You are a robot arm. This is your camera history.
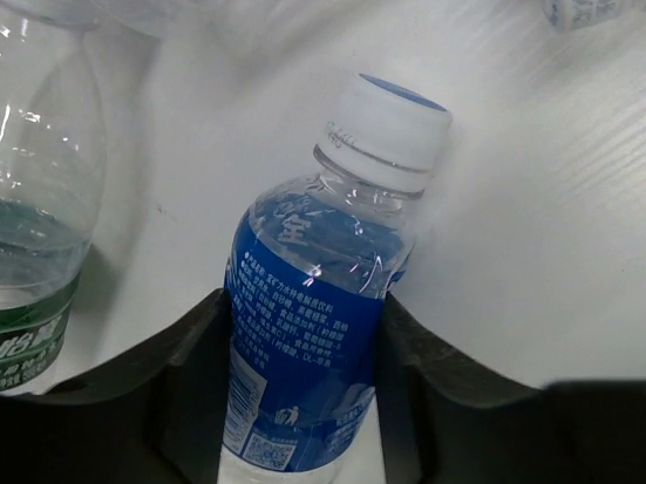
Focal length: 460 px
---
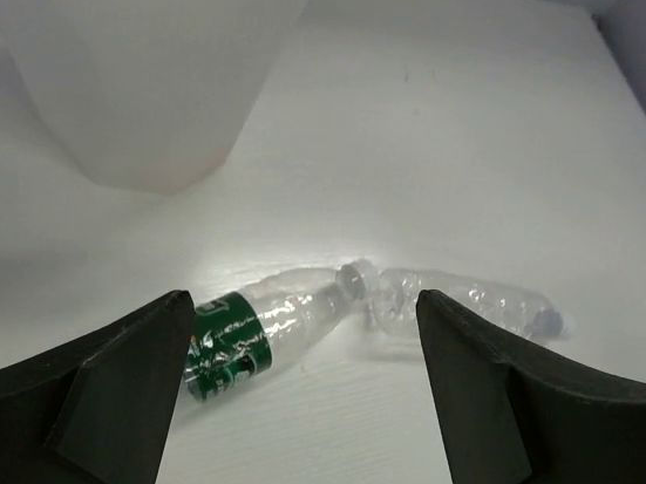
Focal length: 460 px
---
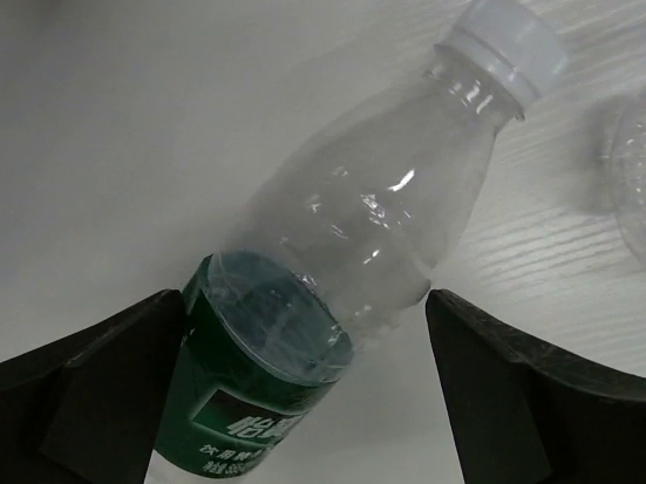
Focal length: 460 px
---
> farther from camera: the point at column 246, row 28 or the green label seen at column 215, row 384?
the point at column 246, row 28
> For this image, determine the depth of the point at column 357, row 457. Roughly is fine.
22 cm
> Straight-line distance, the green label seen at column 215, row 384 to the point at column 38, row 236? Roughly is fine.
13 cm
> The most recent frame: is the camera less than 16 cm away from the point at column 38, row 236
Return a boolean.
false
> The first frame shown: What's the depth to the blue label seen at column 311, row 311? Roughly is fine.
12 cm
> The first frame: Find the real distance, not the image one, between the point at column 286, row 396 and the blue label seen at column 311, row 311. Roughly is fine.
3 cm
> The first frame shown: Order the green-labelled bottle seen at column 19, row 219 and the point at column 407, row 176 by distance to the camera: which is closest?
the point at column 407, row 176
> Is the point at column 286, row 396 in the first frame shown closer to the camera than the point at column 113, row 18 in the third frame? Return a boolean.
true
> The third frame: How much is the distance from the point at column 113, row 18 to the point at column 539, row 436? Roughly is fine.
19 cm
